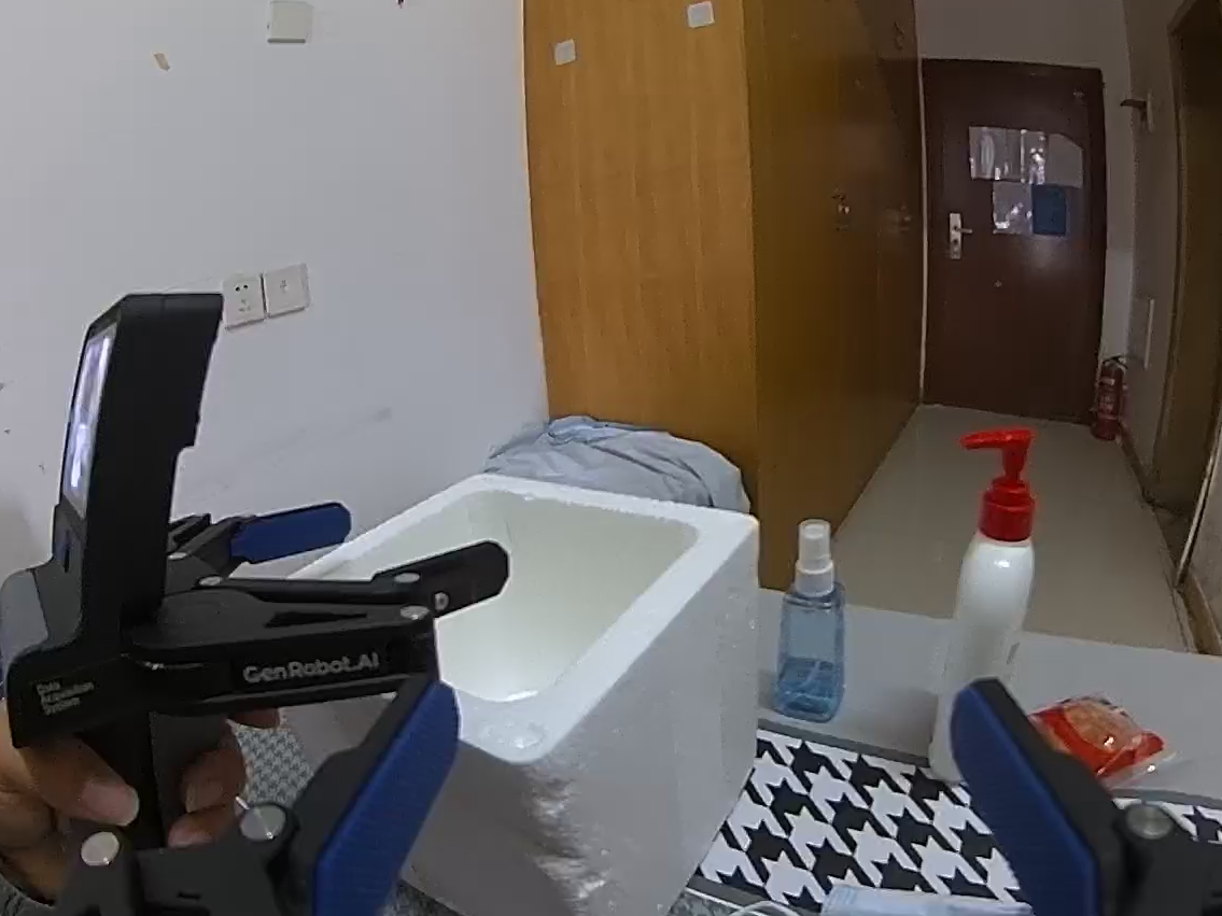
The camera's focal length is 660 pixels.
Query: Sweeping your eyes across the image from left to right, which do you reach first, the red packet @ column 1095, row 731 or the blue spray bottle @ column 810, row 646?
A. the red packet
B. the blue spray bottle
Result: B.
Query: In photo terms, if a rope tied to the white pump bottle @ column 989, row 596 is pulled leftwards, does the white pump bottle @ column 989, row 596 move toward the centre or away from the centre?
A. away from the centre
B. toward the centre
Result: B.
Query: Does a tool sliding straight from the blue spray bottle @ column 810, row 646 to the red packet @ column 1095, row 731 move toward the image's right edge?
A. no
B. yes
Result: B.
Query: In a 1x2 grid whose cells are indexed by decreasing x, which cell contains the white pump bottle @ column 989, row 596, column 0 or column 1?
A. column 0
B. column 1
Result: A.
